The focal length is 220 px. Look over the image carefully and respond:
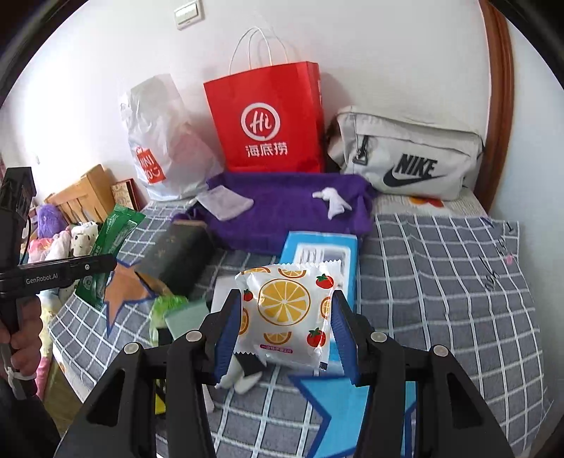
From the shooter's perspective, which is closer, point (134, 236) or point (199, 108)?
point (134, 236)

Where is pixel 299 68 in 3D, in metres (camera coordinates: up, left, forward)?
(0.318, -0.025, 0.309)

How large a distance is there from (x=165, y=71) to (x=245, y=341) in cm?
71.9

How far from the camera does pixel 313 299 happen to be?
0.12 meters

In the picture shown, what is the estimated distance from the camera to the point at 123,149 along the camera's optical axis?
0.64 metres

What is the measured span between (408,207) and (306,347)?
1.247 ft

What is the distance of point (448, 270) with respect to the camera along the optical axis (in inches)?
10.33

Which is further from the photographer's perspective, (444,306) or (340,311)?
(444,306)

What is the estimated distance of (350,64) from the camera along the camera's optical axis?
0.36 m

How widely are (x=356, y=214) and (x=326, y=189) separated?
0.10 m

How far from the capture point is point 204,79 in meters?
0.44

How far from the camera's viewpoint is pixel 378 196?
1.386 feet

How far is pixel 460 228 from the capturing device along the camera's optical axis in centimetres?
31.7

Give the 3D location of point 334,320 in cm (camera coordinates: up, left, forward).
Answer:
(-4.1, -2.5, 10.4)

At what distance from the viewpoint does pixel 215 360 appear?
0.07 metres

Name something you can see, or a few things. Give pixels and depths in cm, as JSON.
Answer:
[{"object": "green packet", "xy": [112, 242], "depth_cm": 18.3}, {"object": "white packet", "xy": [286, 310], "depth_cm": 11.3}]

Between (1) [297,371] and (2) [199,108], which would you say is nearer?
(1) [297,371]

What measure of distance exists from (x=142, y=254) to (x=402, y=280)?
47.9 cm
